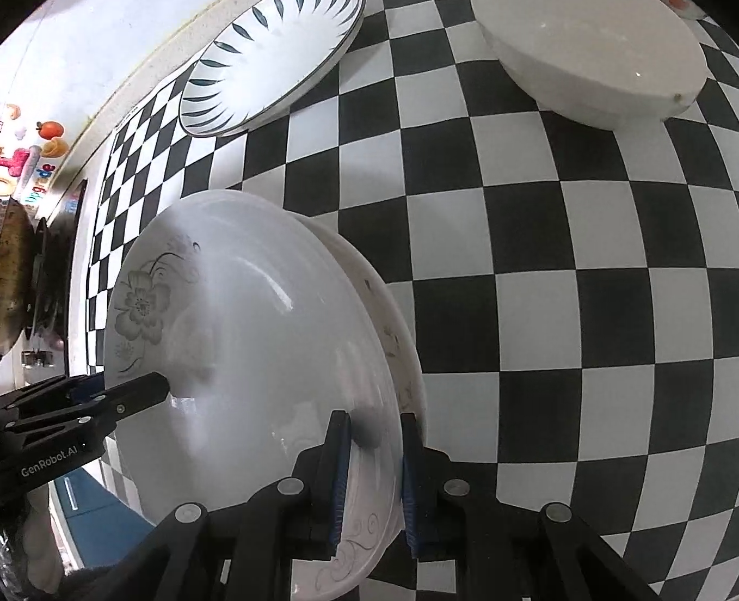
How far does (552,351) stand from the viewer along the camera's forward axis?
138 millimetres

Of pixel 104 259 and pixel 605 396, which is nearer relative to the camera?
pixel 605 396

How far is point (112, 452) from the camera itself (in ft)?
0.973

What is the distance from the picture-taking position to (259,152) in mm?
219

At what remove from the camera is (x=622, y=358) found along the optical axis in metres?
0.125

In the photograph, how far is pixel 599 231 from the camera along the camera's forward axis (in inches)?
5.27

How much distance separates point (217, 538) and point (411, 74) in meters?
0.244

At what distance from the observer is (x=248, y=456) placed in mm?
175

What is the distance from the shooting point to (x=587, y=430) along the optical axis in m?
0.127

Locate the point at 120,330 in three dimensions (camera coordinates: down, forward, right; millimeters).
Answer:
(16, 184, -170)

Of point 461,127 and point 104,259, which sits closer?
point 461,127

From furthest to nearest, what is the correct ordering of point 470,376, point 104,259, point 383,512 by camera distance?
point 104,259, point 470,376, point 383,512

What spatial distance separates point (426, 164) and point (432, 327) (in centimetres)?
8.8

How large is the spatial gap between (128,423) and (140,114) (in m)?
0.373

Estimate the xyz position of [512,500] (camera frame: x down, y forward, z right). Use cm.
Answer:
(9.8, 13.6, 7.2)

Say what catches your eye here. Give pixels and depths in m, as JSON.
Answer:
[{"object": "floral plate", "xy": [242, 337], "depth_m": 0.178}]

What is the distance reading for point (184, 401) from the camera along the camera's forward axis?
7.54 inches

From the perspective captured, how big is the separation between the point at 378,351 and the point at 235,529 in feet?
0.230
